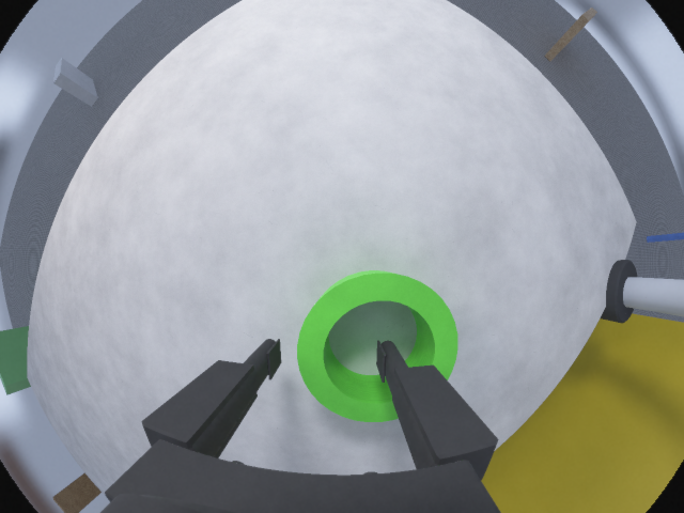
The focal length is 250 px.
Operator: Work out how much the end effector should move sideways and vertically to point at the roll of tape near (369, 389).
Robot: Right: 0.031 meters, down: 0.037 meters
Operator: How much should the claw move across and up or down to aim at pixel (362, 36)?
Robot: Right: 0.034 meters, up: 0.325 meters
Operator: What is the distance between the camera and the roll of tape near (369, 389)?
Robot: Approx. 0.174 meters
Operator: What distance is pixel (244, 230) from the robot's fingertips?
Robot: Approx. 0.126 meters
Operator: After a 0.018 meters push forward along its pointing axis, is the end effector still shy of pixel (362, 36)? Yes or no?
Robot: Yes
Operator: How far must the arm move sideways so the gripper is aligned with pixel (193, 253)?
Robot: Left: 0.132 meters
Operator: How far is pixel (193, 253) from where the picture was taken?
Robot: Approx. 0.207 meters
